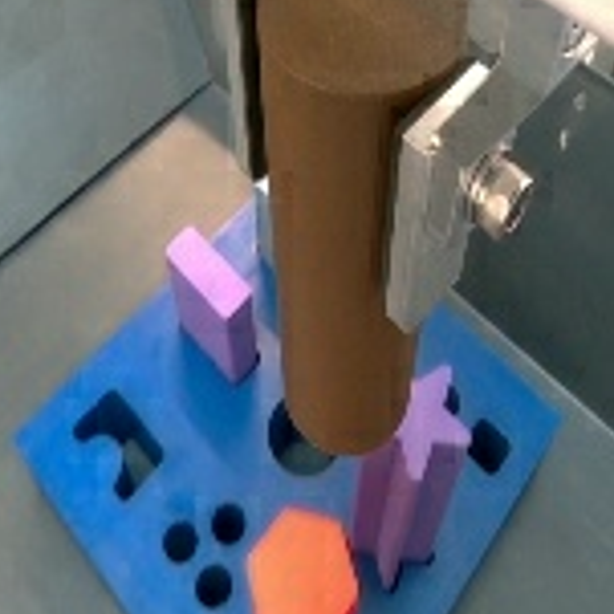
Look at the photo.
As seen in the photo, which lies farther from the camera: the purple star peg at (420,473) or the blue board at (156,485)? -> The blue board.
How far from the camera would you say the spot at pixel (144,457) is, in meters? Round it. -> About 0.41 meters.
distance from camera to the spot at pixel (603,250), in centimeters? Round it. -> About 38 centimeters.
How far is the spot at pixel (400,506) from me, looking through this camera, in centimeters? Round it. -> About 27 centimeters.
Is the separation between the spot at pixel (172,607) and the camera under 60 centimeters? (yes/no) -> Yes.
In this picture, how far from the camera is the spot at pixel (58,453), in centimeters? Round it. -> About 36 centimeters.
